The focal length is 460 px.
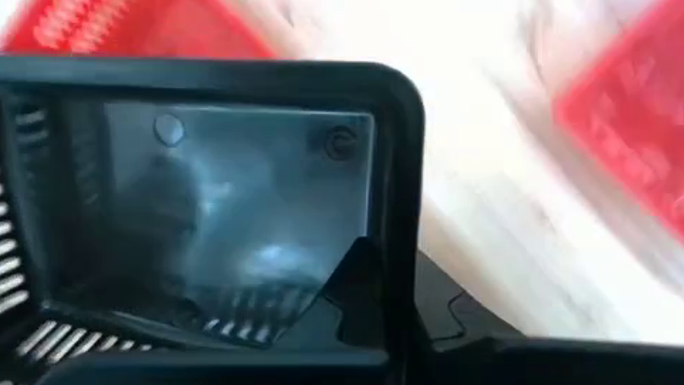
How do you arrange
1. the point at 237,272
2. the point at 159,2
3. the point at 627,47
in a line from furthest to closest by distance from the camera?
1. the point at 159,2
2. the point at 627,47
3. the point at 237,272

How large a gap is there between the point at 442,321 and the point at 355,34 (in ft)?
0.78

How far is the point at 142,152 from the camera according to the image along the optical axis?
0.19 meters

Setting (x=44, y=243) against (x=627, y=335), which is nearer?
(x=44, y=243)

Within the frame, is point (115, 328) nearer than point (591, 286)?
Yes

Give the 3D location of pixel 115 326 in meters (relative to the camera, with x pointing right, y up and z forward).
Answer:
(-0.102, -0.060, 0.206)

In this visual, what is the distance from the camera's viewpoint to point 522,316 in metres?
0.29

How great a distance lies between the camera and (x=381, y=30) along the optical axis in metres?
0.27

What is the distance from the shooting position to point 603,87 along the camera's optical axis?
0.847ft

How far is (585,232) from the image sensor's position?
27.3 cm

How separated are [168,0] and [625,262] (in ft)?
1.05

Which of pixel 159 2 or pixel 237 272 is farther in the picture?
pixel 159 2

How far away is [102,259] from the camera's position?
0.676 feet

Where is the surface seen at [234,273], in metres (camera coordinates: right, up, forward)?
(-0.045, -0.034, 0.195)

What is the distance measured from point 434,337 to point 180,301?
165 millimetres

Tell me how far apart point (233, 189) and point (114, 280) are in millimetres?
75

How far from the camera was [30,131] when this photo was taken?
7.72 inches

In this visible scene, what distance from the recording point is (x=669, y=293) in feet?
0.89

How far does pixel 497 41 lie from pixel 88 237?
0.24 meters

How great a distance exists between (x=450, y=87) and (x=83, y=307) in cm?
22.6

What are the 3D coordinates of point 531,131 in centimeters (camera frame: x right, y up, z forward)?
(10.9, 3.5, 26.8)

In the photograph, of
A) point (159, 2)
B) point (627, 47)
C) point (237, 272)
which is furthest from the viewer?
point (159, 2)

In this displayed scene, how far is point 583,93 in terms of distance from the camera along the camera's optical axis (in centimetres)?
26.0
